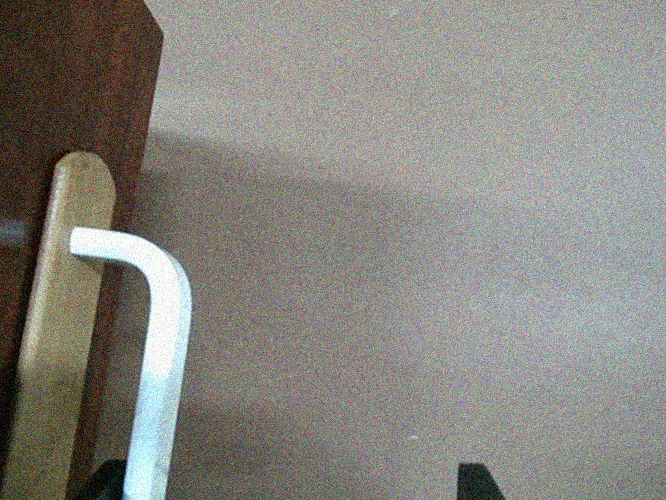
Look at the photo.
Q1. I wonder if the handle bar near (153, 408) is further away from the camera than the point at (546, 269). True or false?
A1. false

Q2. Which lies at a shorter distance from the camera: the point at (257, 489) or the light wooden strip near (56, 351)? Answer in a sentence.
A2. Of the light wooden strip near (56, 351) and the point at (257, 489), the one nearer the lens is the light wooden strip near (56, 351).

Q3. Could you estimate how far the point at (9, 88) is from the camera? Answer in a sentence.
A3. Measured from the camera, the point at (9, 88) is 5.2 inches away.

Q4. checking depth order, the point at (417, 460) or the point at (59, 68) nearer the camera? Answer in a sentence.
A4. Between the point at (417, 460) and the point at (59, 68), the one more in the foreground is the point at (59, 68).

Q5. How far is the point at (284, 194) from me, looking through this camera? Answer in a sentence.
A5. From the viewpoint of this photo, the point at (284, 194) is 12.0 inches away.

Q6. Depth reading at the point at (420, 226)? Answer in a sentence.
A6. The image puts the point at (420, 226) at a depth of 11.8 inches.

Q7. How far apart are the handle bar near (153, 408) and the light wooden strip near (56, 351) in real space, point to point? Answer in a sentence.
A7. The direct distance between the handle bar near (153, 408) and the light wooden strip near (56, 351) works out to 1.4 inches.

